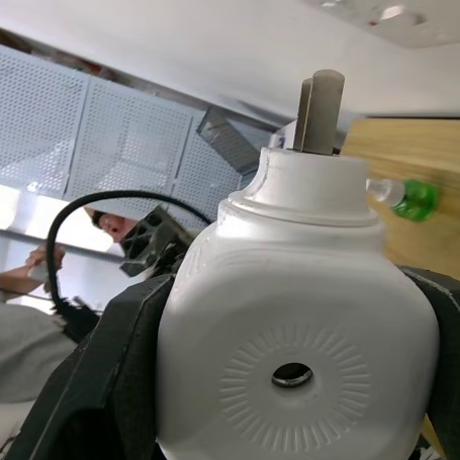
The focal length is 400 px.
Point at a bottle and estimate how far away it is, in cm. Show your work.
Pixel: (296, 358)
Edges: (162, 316), (435, 316)
Apparent span = 435 - 162 = 273 px
Physical span ~ 5.3 cm
Depth = focal length * physical span / apparent span = 400 * 5.3 / 273 = 7.8 cm
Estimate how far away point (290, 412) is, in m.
0.079
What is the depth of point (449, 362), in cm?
7.5
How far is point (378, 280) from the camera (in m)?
0.073
